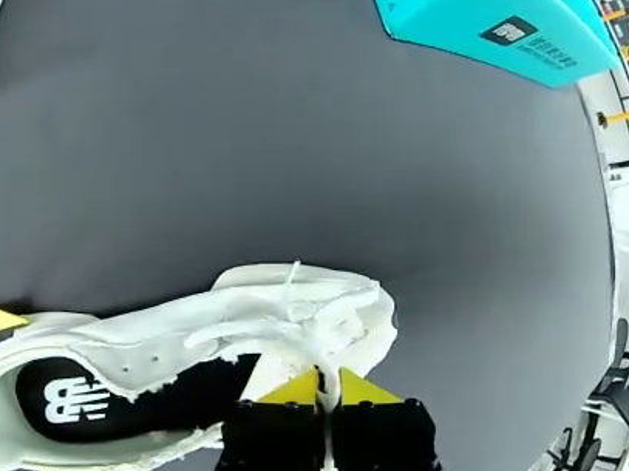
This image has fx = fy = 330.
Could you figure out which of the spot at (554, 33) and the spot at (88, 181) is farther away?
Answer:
The spot at (554, 33)
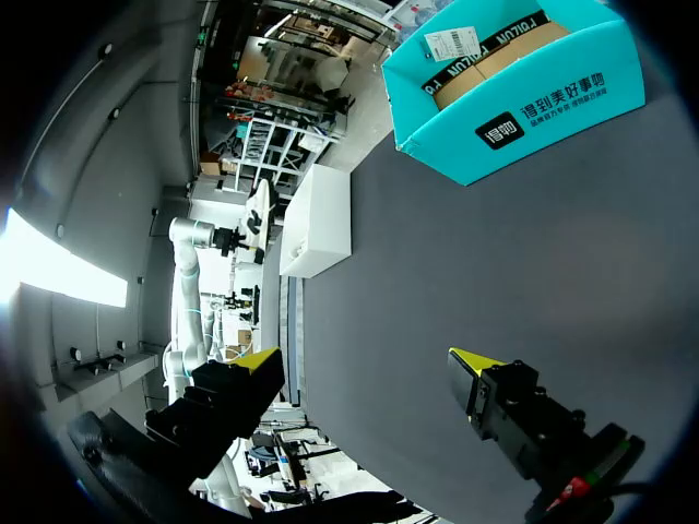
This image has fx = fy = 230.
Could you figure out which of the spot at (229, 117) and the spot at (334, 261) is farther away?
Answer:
The spot at (229, 117)
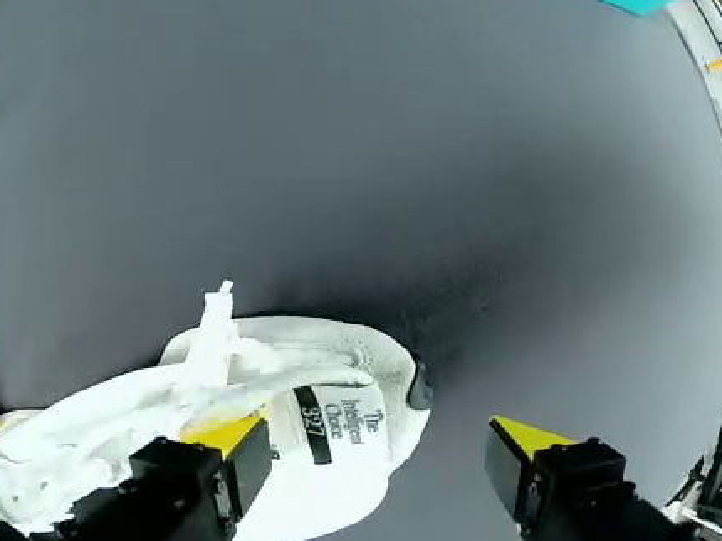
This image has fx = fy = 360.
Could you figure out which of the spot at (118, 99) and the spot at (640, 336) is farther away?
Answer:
The spot at (640, 336)
